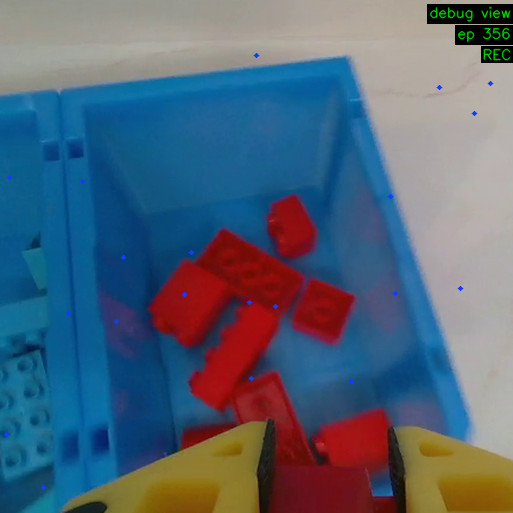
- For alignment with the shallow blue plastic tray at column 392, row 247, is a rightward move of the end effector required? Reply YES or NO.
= YES
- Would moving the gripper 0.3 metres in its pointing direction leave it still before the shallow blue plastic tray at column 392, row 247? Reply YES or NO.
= NO
